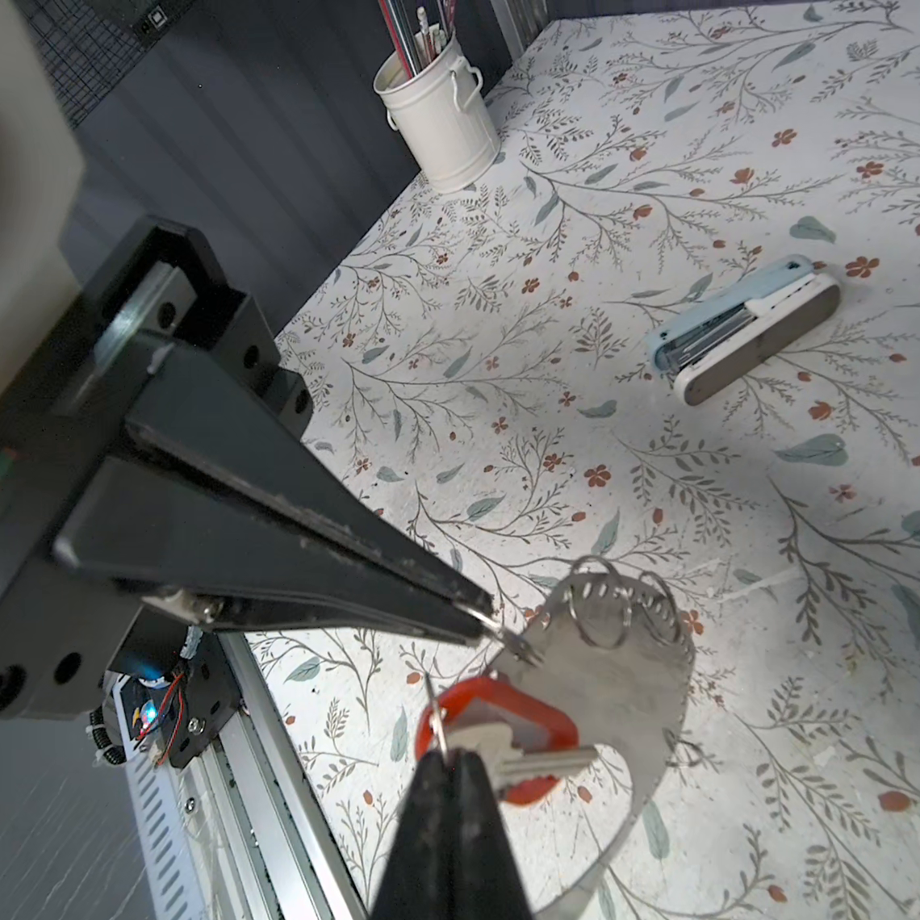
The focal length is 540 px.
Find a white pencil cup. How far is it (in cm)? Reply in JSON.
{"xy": [435, 109], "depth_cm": 54.5}
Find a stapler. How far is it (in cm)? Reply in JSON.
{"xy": [731, 331], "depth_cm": 33.3}
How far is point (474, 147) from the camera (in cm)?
58.3
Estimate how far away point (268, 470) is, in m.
0.106
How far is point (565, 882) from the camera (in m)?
0.268
